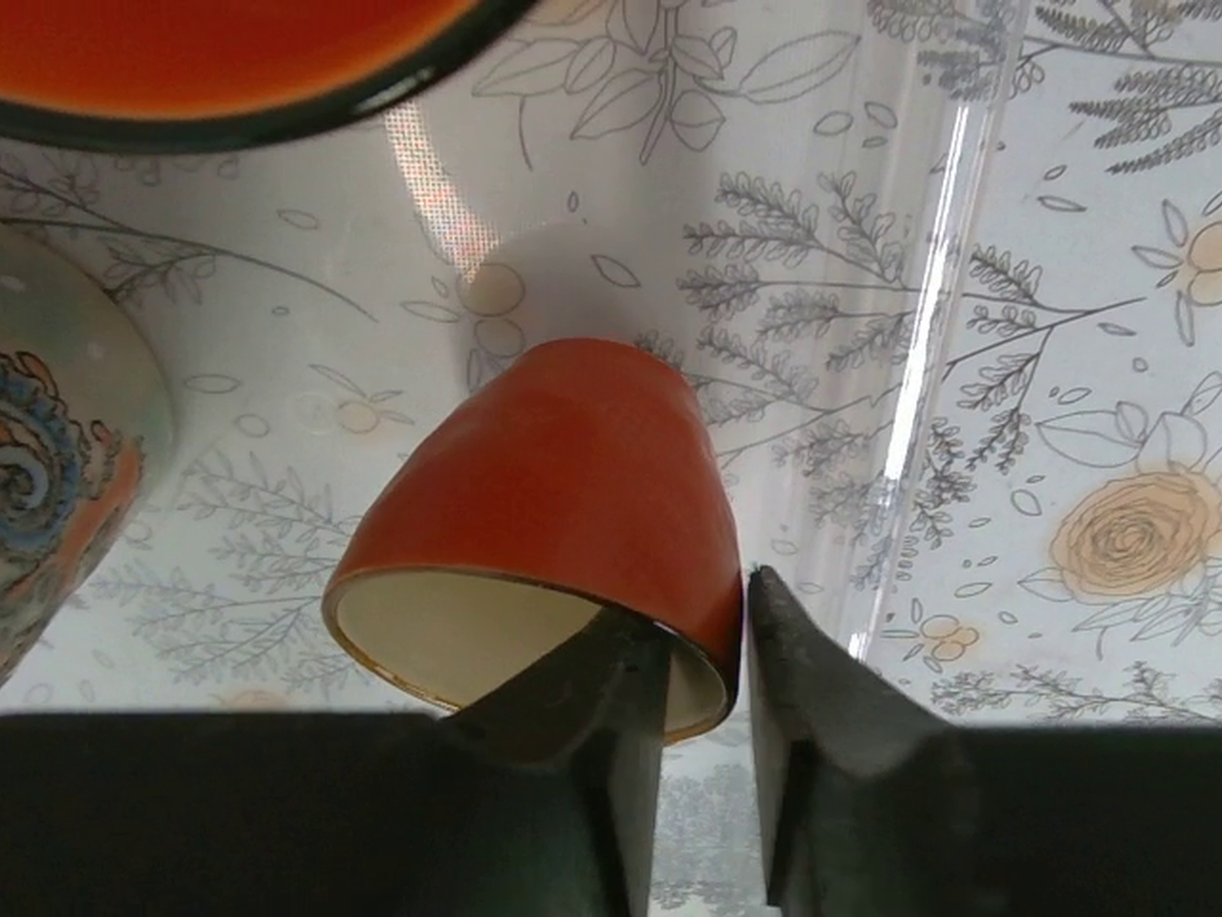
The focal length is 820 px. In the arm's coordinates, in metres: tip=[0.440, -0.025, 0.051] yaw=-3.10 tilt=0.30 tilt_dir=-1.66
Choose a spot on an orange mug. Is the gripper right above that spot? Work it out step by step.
Orange mug: at (554, 478)
Going straight down, the gripper lands at: (701, 461)
Error right in the picture ≈ -0.022 m
Error up in the picture ≈ 0.031 m, after correcting for the viewing angle (in raw pixels, the point is below the landing spot)
Picture right, in the arm's axes = (cos(yaw), sin(yaw)) = (cos(-3.10), sin(-3.10)) = (-0.999, -0.042)
Picture up, in the arm's axes = (-sin(yaw), cos(yaw)) = (0.042, -0.999)
Move = error right × picture right + error up × picture up = -0.022 × (-0.999, -0.042) + 0.031 × (0.042, -0.999) = (0.023, -0.030) m
Target = tip + move = (0.440, -0.025) + (0.023, -0.030) = (0.463, -0.055) m
Length of the move = √(0.023² + (-0.030)²) = 0.038 m
Lined up (within 0.02 m)? 0.038 ≥ 0.02, so no
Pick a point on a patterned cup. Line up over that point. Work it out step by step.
Patterned cup: at (0, 478)
Going straight down, the gripper lands at: (701, 461)
Error right in the picture ≈ -0.105 m
Error up in the picture ≈ 0.029 m, after correcting for the viewing angle (in raw pixels, the point is below the landing spot)
Picture right, in the arm's axes = (cos(yaw), sin(yaw)) = (cos(-3.10), sin(-3.10)) = (-0.999, -0.042)
Picture up, in the arm's axes = (-sin(yaw), cos(yaw)) = (0.042, -0.999)
Move = error right × picture right + error up × picture up = -0.105 × (-0.999, -0.042) + 0.029 × (0.042, -0.999) = (0.106, -0.025) m
Target = tip + move = (0.440, -0.025) + (0.106, -0.025) = (0.546, -0.050) m
Length of the move = √(0.106² + (-0.025)²) = 0.109 m
Already lined up (within 0.02 m)? 0.109 ≥ 0.02, so no
